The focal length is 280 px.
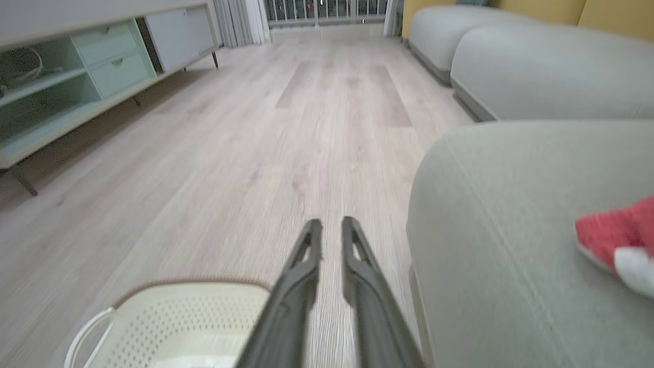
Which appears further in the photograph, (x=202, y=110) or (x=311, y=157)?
(x=202, y=110)

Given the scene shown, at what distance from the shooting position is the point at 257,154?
1.22 m

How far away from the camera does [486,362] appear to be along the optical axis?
26.7 cm

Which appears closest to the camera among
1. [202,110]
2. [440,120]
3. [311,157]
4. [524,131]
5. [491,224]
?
[491,224]

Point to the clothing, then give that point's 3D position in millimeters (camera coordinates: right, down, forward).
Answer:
[638, 231], at (242, 37, 206)

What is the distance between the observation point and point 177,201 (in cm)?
98.0

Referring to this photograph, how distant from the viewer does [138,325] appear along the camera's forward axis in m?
0.51

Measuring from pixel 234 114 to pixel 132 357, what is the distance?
136.3 centimetres

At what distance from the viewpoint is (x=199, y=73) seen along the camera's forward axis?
98.53 inches

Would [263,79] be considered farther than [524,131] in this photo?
Yes

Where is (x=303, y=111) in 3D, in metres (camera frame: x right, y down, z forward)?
(-0.133, -0.416, 1.601)

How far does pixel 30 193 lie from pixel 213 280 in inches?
45.50

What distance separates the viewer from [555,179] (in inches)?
13.44

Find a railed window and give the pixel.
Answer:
[330,0]

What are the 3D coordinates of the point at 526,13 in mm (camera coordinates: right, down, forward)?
(1316, -1121, 1774)

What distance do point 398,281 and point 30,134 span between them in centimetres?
152.2

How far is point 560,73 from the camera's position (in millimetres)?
776

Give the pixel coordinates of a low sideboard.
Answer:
[55,86]

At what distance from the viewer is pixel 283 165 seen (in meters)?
1.13

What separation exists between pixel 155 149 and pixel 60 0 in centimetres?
105.2
